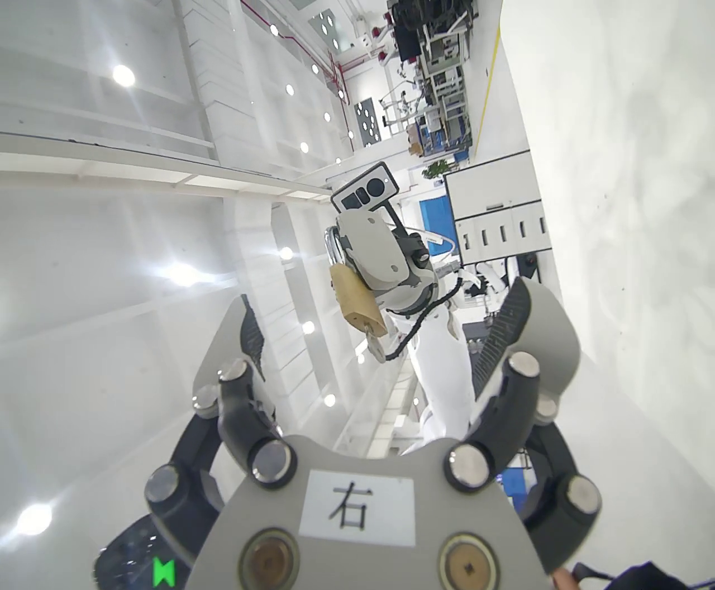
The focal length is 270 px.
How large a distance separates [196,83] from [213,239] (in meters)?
2.693

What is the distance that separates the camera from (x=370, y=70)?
7.313 m

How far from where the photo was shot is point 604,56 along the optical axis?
0.212 metres

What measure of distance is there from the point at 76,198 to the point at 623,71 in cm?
415.7

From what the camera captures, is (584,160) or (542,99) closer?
(584,160)

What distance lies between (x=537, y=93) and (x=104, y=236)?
401.0cm

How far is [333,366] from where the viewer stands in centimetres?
563.1

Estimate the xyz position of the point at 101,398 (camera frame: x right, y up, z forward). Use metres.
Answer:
(-2.776, -1.288, 2.607)

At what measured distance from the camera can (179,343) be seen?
338.4 centimetres

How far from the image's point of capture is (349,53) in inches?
285.09

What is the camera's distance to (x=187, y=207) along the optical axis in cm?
370.3

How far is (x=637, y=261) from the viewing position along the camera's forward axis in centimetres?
24.9

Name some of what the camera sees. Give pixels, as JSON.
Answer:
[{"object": "brass padlock", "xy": [354, 298]}, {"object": "key", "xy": [374, 342]}]

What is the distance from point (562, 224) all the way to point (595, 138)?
18.8 cm

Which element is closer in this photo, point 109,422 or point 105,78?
point 109,422

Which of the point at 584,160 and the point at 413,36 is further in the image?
the point at 413,36

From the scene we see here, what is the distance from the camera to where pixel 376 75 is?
285.16 inches

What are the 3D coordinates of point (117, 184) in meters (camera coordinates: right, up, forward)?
(-2.779, 1.075, 2.861)
